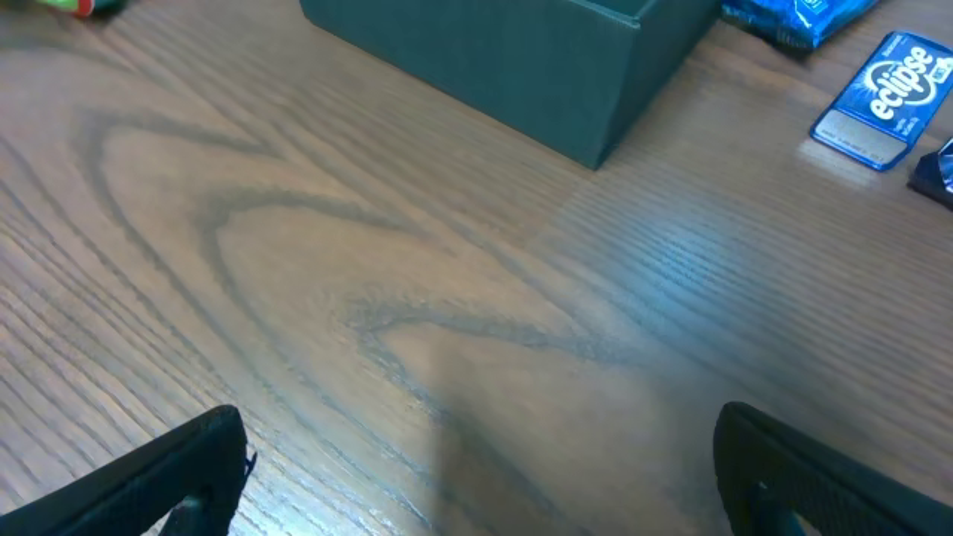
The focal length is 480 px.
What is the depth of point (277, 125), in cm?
25.2
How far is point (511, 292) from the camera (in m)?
0.204
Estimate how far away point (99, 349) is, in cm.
19.3
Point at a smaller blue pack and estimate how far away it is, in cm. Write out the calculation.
Pixel: (871, 125)
Edge pixels: (857, 73), (924, 128)
Size in pixels = √((924 − 857)² + (128 − 73)²) = 87 px
Physical size ≈ 3.9 cm
Depth = focal length × physical size / size in pixels = 480 × 3.9 / 87 = 21.5 cm
